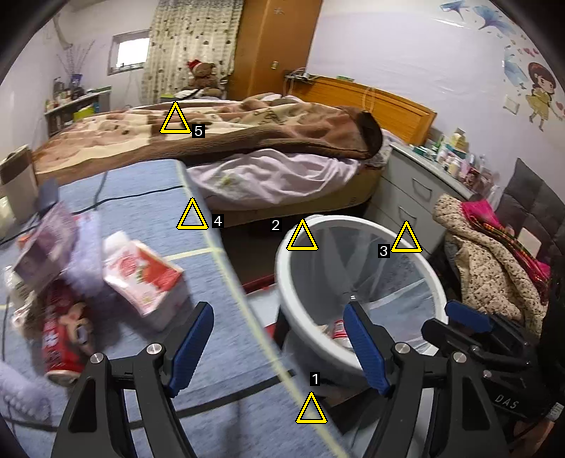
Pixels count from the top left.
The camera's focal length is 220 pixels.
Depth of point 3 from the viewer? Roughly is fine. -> Around 809 millimeters.
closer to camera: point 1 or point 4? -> Pretty sure it's point 1.
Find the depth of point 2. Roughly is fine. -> Around 282 millimeters.
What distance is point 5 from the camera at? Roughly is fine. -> It's roughly 831 millimeters from the lens.
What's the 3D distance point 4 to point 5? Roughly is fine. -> ~898 millimeters
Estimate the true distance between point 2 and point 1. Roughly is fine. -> ~205 millimeters
